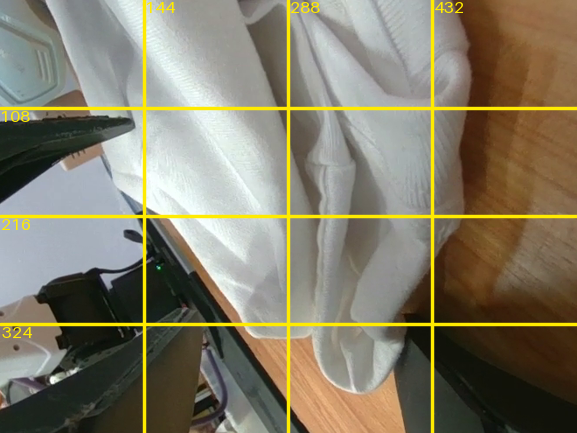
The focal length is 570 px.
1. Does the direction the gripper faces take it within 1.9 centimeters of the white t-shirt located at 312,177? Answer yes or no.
No.
